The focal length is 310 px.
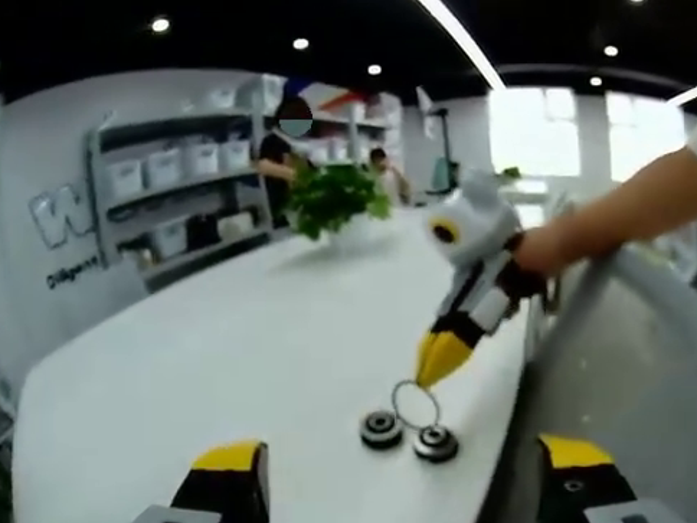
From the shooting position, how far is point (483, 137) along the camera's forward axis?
452.8 centimetres

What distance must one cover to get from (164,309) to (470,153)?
16.755 ft

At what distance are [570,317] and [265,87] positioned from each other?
9.778 feet

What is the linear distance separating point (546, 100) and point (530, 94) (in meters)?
0.28

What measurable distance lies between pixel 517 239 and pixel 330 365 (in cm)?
29.8

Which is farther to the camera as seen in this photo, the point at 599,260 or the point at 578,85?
the point at 578,85

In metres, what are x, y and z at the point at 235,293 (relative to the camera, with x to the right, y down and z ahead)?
(-0.319, 0.080, 0.816)

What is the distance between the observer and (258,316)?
633 millimetres

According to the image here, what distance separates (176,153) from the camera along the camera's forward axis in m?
1.93

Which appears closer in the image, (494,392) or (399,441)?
(399,441)

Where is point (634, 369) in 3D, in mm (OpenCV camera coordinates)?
(225, 79, 152)

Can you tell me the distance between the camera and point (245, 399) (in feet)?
1.20

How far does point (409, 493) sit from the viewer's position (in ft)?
0.66

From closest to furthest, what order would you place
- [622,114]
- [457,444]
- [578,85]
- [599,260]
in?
[457,444] < [599,260] < [622,114] < [578,85]

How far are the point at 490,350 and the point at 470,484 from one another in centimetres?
21.8

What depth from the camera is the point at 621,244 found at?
0.22 meters

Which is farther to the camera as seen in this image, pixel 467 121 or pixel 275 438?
pixel 467 121

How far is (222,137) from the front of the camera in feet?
8.66

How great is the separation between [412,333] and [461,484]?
0.28 metres

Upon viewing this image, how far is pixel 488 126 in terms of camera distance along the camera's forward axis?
4.43 m

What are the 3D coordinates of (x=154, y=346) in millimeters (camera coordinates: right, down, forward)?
(-444, 170, 571)

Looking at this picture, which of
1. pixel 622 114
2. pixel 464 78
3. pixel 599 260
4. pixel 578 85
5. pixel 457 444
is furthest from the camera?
pixel 464 78

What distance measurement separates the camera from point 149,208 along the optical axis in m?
2.25
